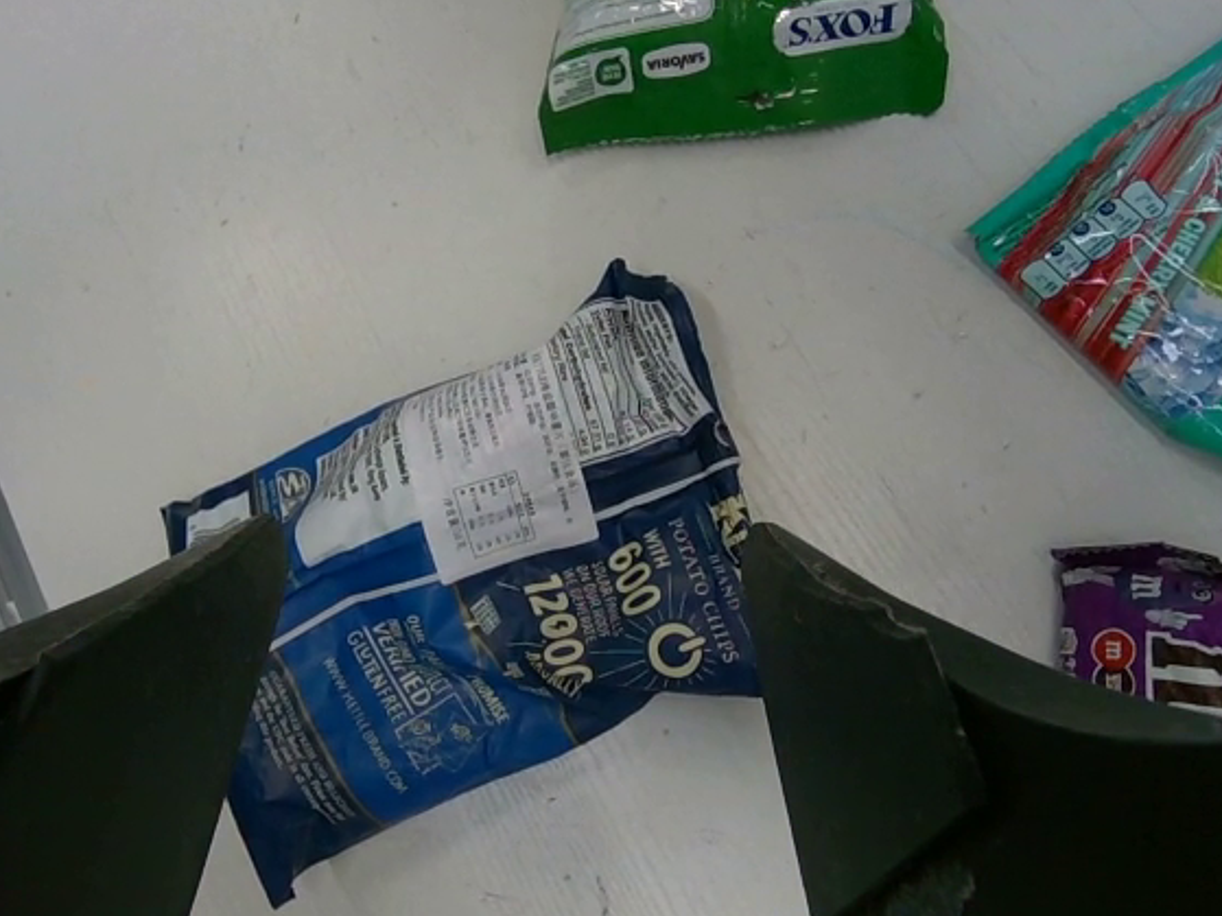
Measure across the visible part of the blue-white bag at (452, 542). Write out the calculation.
True span ≈ 12.3 cm
Edges: (391, 403), (547, 757)
Span in the image = √((547 - 391)² + (757 - 403)²) = 387 px
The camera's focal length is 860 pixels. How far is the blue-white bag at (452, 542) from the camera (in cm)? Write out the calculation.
Distance from the camera = focal length × true span / span in the image = 860 × 12.3 / 387 = 27.3 cm
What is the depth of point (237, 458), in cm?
32.4
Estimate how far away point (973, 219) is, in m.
0.28
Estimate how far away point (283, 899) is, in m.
0.27
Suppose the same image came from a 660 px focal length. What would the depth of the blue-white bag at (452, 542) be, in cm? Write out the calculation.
Distance from the camera = focal length × true span / span in the image = 660 × 12.3 / 387 = 21.0 cm
